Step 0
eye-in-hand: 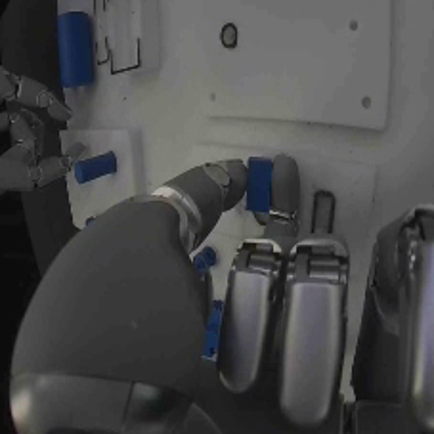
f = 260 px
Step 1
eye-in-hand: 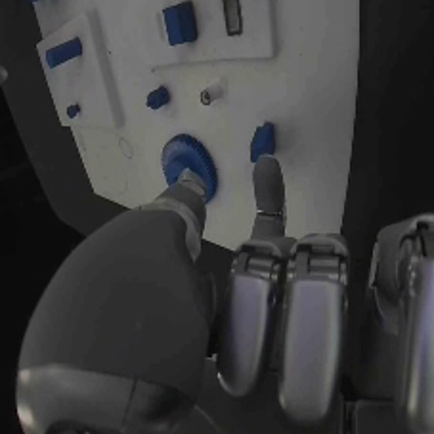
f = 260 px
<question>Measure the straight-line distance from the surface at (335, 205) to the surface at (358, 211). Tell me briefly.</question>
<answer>About 0.7 in, straight-line.</answer>
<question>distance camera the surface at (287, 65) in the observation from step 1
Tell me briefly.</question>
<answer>About 6.0 in.</answer>
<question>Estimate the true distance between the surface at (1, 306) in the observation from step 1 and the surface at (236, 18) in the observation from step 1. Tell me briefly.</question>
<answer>67.2 in</answer>
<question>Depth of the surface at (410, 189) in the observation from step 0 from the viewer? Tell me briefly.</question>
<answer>Depth: 4.5 in.</answer>
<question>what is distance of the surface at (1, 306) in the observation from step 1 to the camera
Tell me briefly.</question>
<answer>That's 46.0 in.</answer>
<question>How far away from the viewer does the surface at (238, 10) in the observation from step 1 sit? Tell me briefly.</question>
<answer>Close to 5.6 in.</answer>
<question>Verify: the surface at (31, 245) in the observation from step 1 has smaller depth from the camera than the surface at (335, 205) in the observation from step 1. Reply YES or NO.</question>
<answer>NO</answer>
